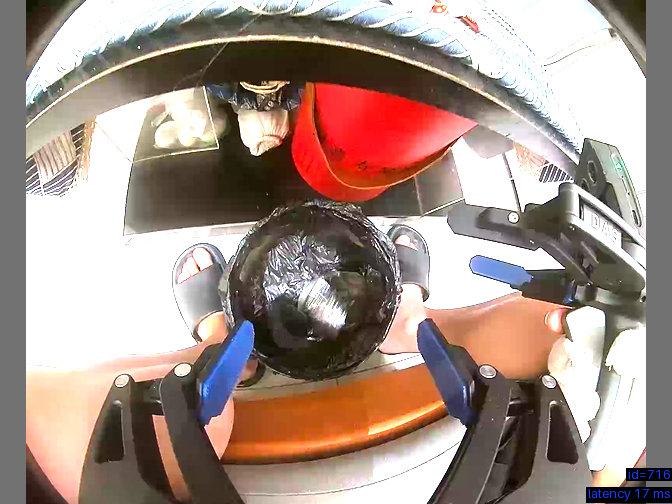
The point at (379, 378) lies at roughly 0.304 meters from the camera.
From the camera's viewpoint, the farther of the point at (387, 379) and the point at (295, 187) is the point at (295, 187).
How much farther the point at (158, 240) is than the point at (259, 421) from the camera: 0.174 meters.
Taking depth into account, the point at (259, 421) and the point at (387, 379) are 0.178 meters apart.
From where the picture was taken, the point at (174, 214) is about 0.346 meters away.
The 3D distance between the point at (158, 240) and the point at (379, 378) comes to 0.472 meters.
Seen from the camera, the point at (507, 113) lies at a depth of 0.097 meters.
